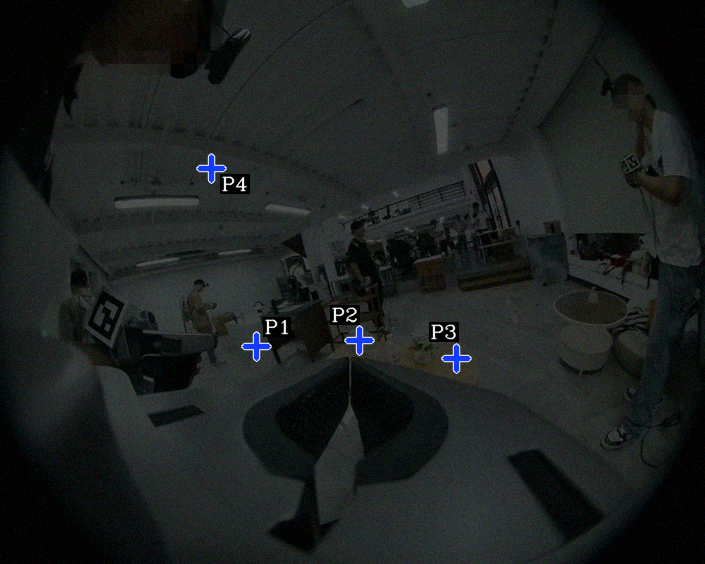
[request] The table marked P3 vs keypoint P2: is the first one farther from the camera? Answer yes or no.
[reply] no
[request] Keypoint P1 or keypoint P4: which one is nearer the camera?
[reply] Looking at keypoint P1 and keypoint P4, what sits nearer the lens is keypoint P4.
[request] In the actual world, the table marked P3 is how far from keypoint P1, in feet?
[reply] As the crow flies, the table marked P3 to keypoint P1 is 10.0 feet.
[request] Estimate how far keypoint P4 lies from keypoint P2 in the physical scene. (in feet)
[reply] Between keypoint P2 and keypoint P4, the distance is 9.2 feet.
